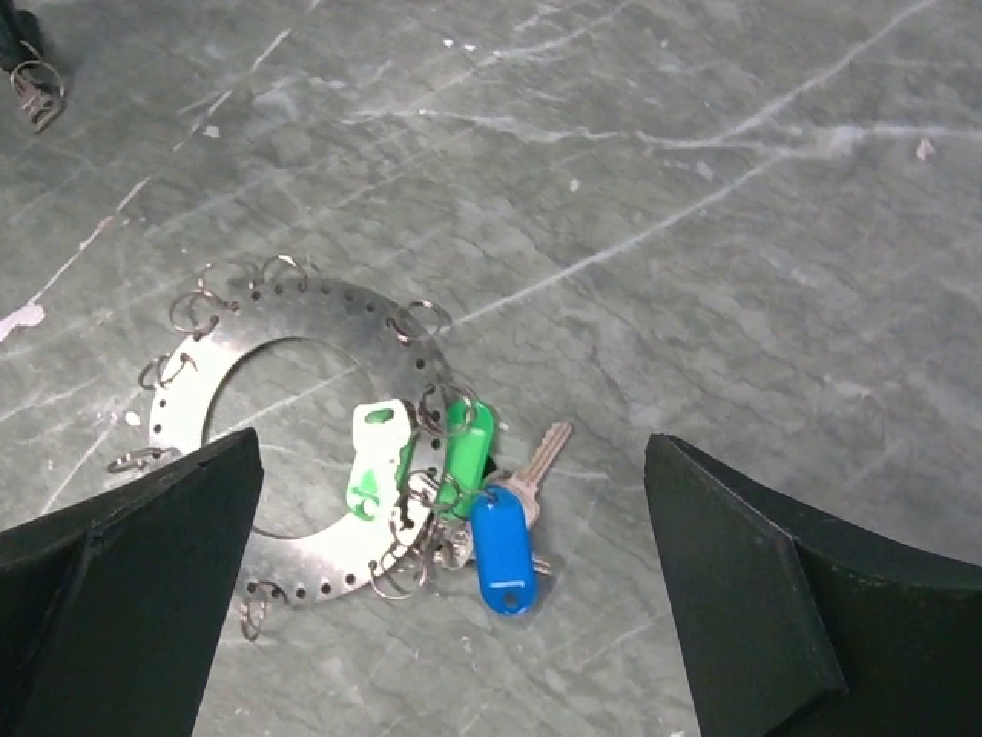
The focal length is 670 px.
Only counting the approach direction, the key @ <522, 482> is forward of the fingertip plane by 0.057 m.
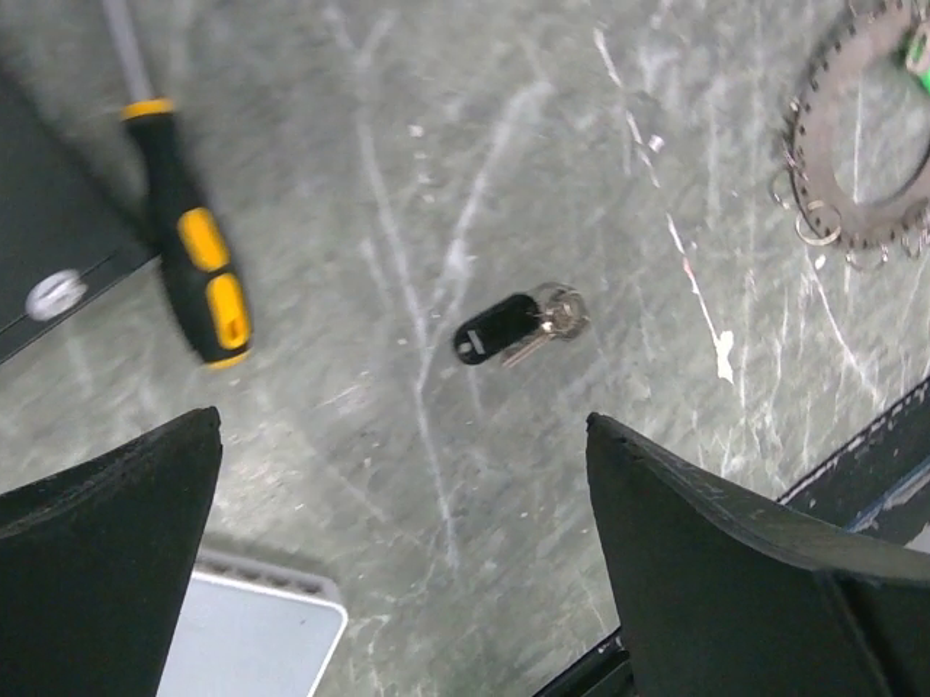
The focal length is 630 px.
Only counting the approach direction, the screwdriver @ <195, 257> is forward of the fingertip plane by 0.095 m.
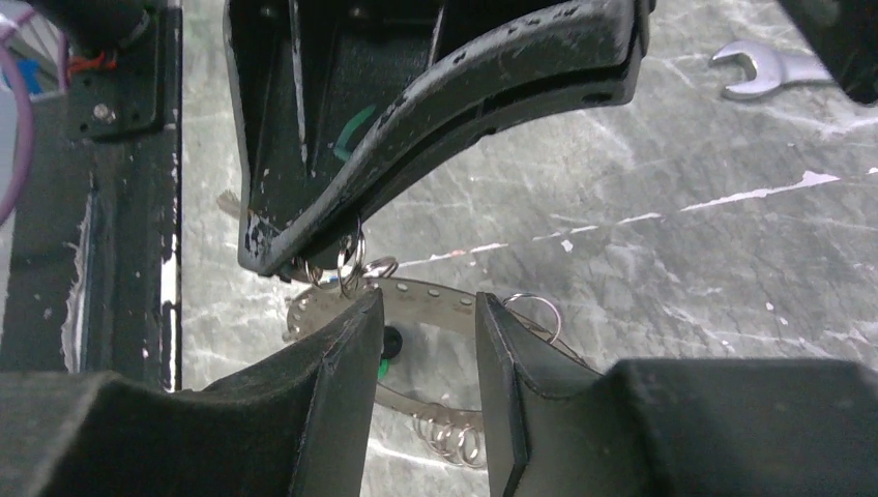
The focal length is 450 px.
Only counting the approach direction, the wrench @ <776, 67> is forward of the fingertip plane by 0.203 m.
